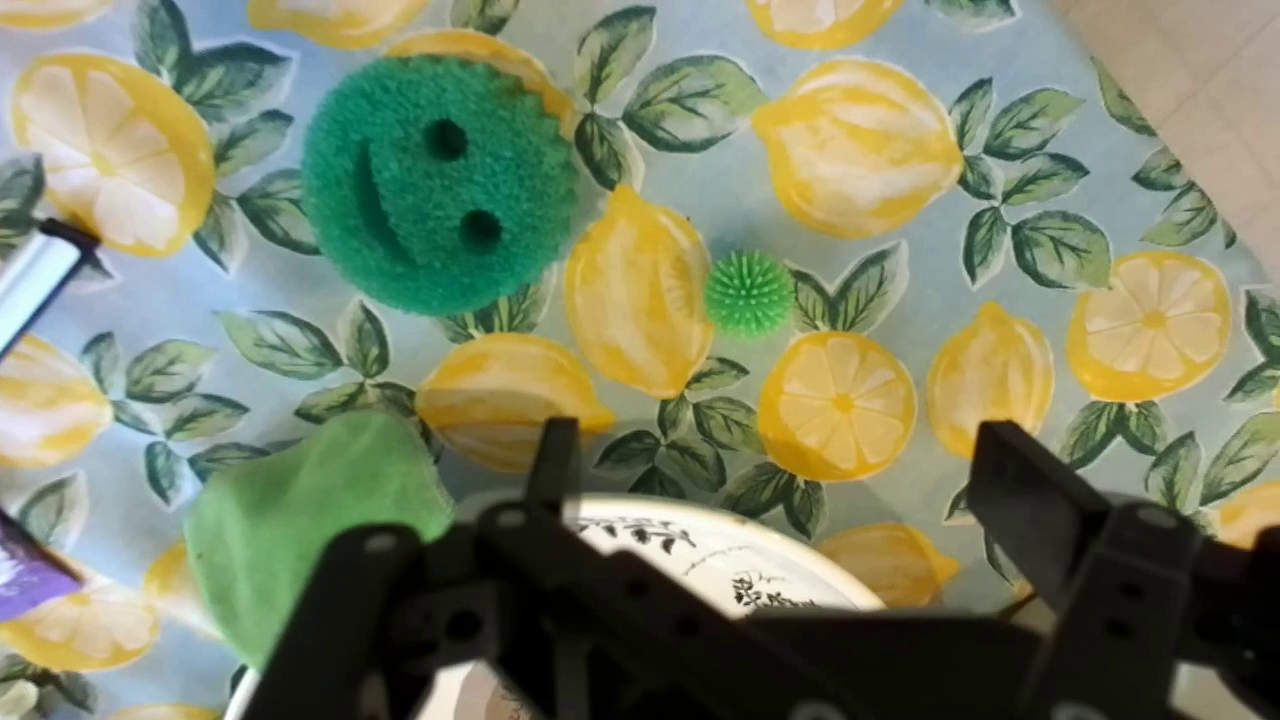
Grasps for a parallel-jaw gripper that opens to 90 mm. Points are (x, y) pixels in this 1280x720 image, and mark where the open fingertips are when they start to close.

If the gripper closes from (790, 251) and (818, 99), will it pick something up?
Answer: No

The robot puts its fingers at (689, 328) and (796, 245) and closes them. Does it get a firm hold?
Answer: Yes

